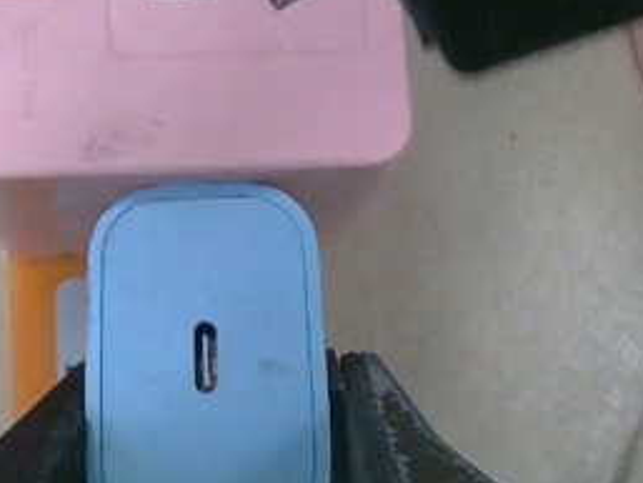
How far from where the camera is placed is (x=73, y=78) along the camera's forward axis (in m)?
0.124

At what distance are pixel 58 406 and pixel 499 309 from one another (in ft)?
0.398

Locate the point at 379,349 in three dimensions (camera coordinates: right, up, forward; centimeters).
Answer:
(1.1, -2.1, 21.7)

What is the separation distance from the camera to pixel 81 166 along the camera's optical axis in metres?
0.123

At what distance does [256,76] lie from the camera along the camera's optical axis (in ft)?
0.415

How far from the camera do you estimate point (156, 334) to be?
123 millimetres

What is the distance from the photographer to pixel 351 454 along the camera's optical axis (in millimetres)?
122

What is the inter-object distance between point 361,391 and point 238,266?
21mm

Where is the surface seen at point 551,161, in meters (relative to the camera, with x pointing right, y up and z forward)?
(0.048, 0.017, 0.228)

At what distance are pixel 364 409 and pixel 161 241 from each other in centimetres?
3.0

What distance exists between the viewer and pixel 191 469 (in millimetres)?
119

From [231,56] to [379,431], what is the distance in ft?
0.153

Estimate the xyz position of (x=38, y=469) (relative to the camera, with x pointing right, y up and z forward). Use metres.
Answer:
(-0.027, -0.021, 0.101)

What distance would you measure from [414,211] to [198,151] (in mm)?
103

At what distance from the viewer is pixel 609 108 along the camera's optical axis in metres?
0.232

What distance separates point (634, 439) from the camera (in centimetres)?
22.1

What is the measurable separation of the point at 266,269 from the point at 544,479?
4.45 inches

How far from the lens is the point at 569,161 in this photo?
0.229 metres
